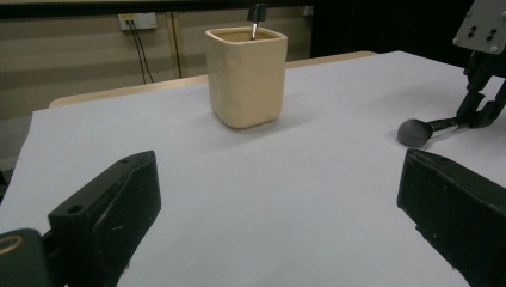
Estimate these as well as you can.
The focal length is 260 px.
### Guess how far the small brush @ (257, 13) is from the lens.
[1] 33.9 cm
[2] 24.1 cm
1

### With the gripper opened to 5 cm, will the cup @ (245, 60) fit between the fingers?
[1] No
[2] Yes
1

### Give me a length estimate for the cup @ (245, 60).
[1] 38.1 cm
[2] 8.0 cm
[3] 22.7 cm
[4] 13.5 cm
4

### I'd like the distance from the camera to the cup @ (245, 60).
[1] 13.0 cm
[2] 27.9 cm
2

